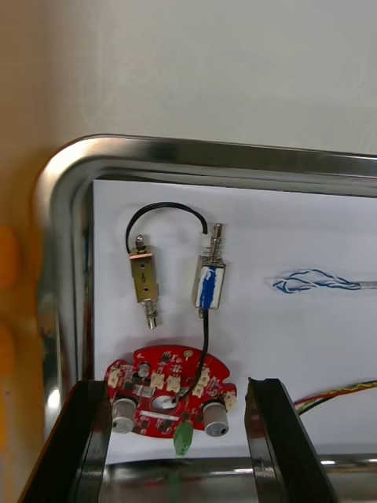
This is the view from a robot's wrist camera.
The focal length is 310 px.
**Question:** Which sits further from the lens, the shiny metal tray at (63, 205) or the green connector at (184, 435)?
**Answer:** the green connector

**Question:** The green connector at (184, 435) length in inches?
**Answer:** 0.9 inches

